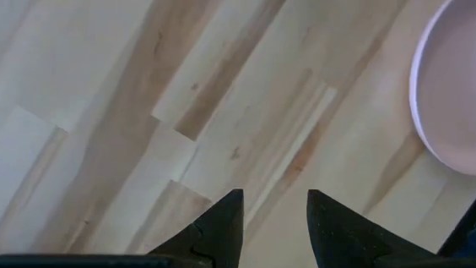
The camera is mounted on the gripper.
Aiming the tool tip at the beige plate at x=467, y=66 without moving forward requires twenty-one centimetres right and five centimetres up.
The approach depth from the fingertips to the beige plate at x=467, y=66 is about twenty centimetres.
